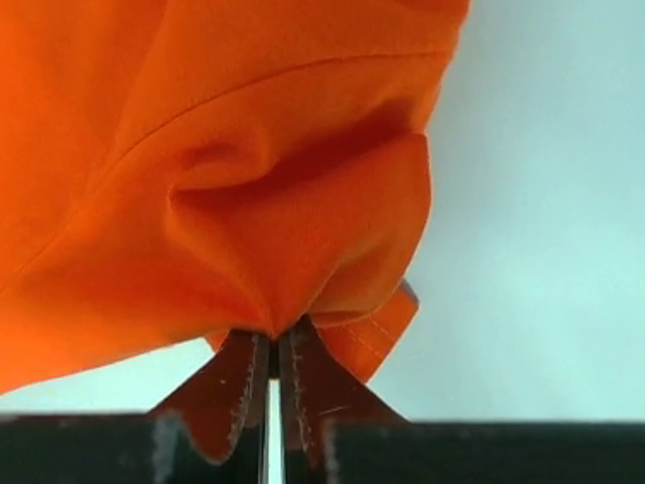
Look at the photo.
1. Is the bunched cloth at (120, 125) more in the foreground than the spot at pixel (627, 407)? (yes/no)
Yes.
